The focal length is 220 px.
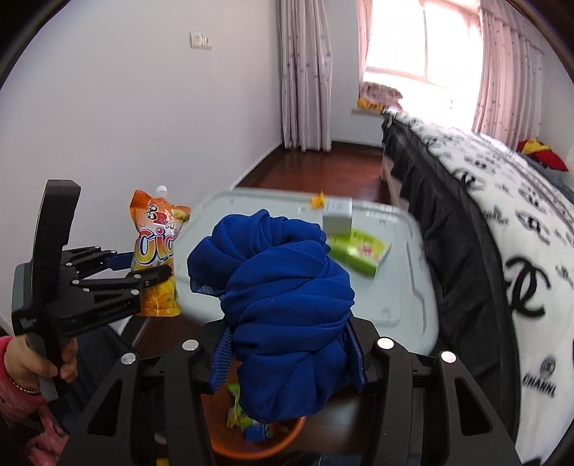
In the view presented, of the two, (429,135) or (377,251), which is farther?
(429,135)

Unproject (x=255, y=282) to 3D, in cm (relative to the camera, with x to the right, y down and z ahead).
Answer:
(-1.4, 1.4, 9.2)

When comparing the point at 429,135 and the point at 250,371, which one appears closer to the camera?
the point at 250,371

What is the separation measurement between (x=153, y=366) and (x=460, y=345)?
41.8cm

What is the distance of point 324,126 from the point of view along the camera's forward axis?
6.063 feet

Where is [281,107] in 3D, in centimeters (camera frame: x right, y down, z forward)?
(-7.6, -137.7, 182.4)

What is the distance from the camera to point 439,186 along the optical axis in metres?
0.46

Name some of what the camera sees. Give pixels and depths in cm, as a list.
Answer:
- bundled blue cloth [283, 297]: 8.4 cm
- bin [291, 435]: 27.1 cm
- black skirt [466, 233]: 32.5 cm

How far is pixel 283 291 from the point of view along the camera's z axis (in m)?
0.09

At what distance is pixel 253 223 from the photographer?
11.3cm

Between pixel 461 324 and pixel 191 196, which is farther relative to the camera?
pixel 191 196

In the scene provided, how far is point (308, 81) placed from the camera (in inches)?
61.48

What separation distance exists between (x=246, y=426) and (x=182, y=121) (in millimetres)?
1093

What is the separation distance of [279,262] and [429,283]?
1.385 feet

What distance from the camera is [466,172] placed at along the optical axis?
1.201 ft

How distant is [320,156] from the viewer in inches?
75.70

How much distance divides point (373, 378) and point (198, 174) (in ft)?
3.56

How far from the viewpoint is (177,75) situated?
0.60 metres
